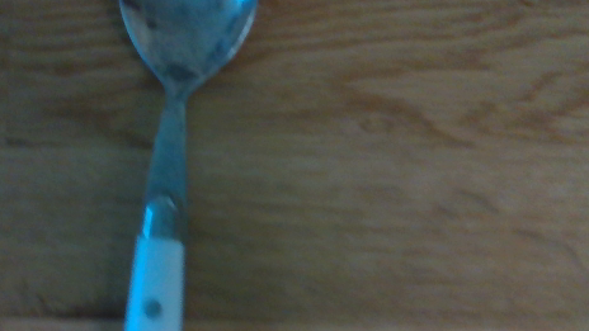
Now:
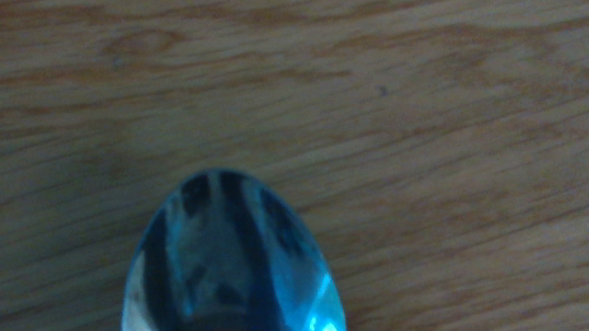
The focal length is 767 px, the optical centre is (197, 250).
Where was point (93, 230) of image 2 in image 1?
out of view
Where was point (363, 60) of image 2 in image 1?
out of view
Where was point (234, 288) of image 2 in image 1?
out of view
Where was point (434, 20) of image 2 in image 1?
out of view
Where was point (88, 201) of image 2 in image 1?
out of view
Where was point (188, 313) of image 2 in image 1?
out of view
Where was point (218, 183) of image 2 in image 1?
out of view
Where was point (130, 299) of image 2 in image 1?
out of view
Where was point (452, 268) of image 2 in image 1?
out of view
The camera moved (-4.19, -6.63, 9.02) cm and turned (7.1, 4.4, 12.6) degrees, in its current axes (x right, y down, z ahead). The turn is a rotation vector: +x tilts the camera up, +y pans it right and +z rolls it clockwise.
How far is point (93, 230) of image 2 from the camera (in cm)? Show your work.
Match in image 1: out of view, so can't triangulate
Estimated depth ≈ 16.4 cm
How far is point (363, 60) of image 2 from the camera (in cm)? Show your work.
Match in image 1: out of view, so can't triangulate
Estimated depth ≈ 17.3 cm
